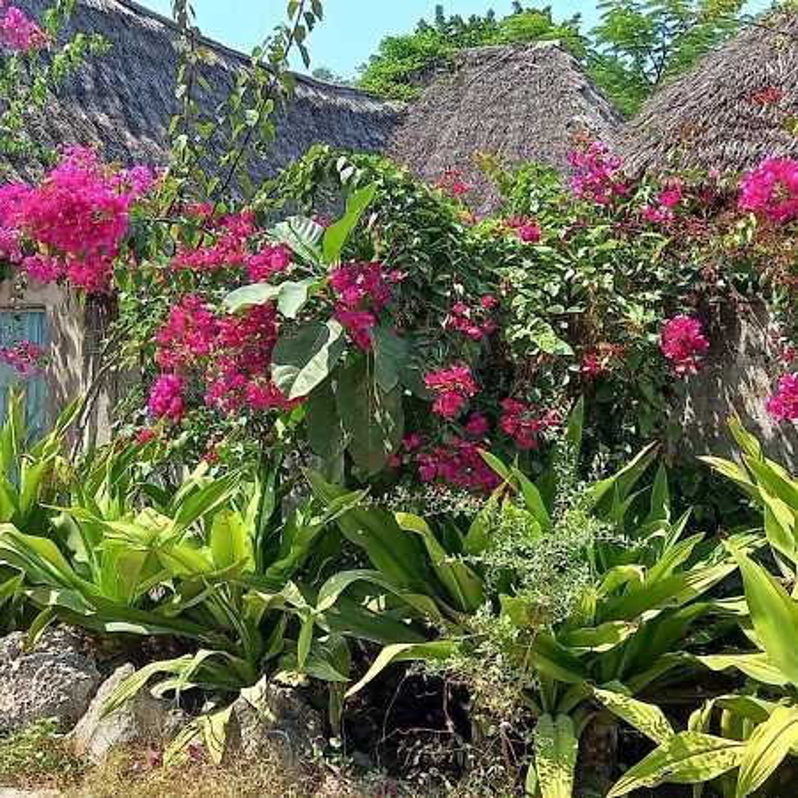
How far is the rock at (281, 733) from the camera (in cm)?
368.4
